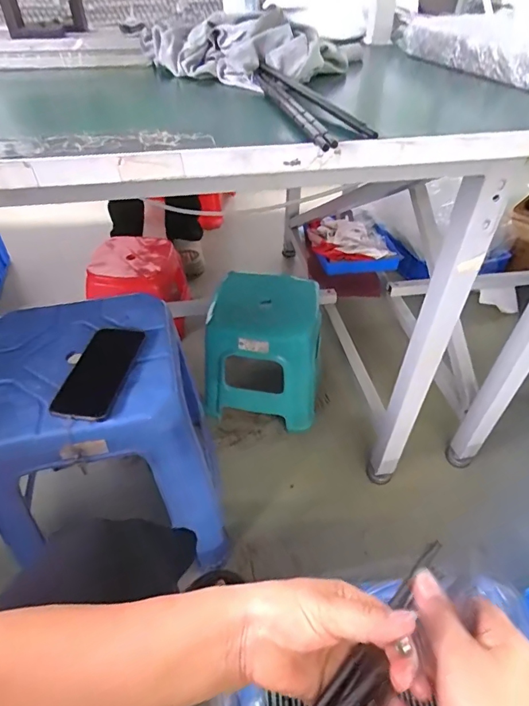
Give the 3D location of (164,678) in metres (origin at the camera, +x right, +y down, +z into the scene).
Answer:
(-0.065, 0.213, 0.282)

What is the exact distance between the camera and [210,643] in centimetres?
29.5

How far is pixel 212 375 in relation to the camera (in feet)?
3.162

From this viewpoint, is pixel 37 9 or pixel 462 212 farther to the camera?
pixel 37 9

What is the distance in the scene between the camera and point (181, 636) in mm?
296

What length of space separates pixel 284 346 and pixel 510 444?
1.895 ft

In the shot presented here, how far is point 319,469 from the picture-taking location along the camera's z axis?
967mm

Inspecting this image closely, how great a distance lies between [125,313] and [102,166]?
1.344ft

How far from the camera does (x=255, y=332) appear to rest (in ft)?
2.898

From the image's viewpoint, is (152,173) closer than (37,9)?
Yes

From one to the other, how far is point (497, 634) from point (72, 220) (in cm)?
170.3

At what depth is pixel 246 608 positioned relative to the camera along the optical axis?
11.96 inches

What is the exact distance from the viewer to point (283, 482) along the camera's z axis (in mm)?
934

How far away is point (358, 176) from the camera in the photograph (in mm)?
445

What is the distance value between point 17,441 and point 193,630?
34.8 cm

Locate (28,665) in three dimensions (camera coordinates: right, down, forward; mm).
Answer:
(-150, 199, 275)

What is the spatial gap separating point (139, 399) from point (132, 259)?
0.726 metres

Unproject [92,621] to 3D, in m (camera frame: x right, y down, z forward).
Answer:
(-0.119, 0.186, 0.299)

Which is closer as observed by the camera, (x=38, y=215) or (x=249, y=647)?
(x=249, y=647)

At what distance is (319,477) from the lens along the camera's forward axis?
0.957 metres

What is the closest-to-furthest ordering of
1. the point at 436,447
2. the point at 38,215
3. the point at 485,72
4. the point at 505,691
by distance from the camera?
the point at 505,691
the point at 485,72
the point at 436,447
the point at 38,215

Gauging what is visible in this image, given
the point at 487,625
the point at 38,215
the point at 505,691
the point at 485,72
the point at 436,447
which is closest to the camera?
the point at 505,691

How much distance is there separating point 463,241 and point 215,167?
36.2 cm
